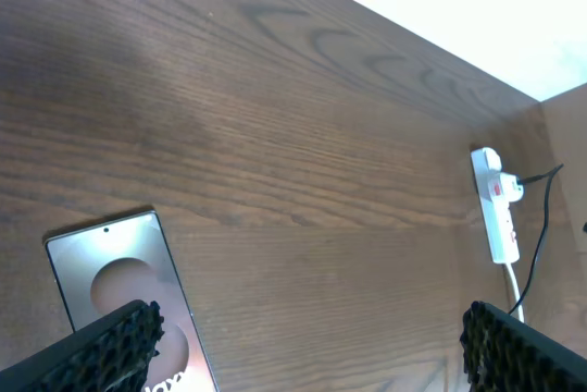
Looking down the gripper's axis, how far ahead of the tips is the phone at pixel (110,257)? Roughly 0.14 metres.
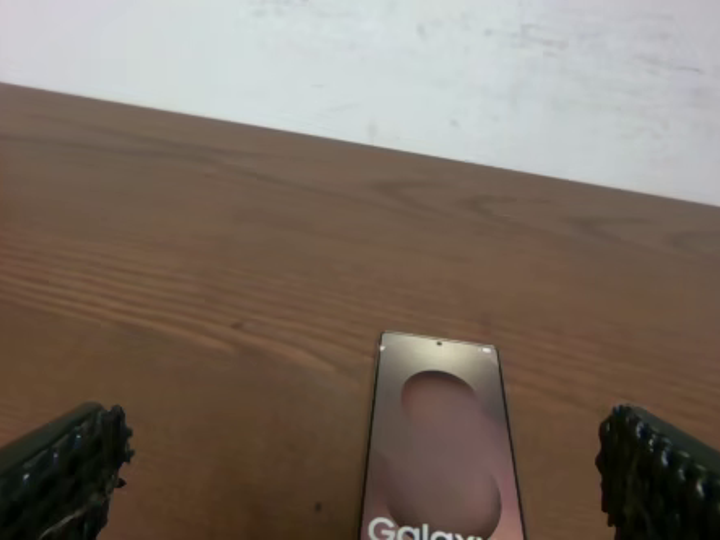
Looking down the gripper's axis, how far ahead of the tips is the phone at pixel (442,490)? Roughly 0.10 metres.
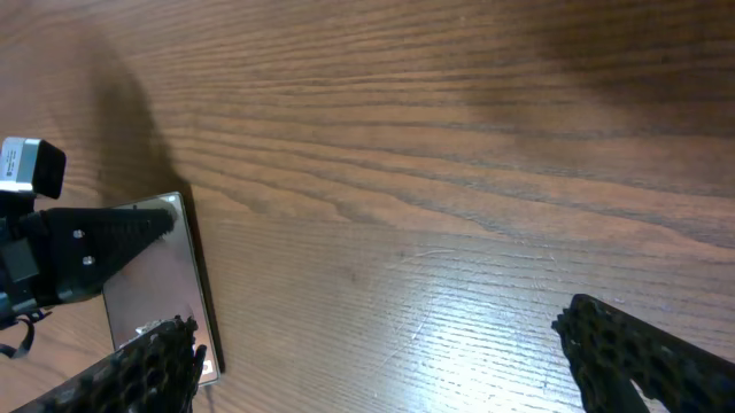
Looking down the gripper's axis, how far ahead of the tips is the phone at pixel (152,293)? Roughly 0.18 metres.
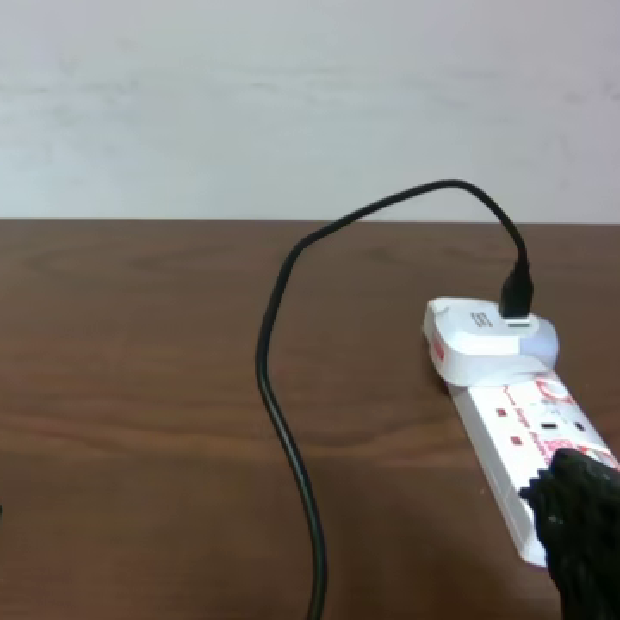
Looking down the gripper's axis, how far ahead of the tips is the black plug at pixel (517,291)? Roughly 0.24 metres.
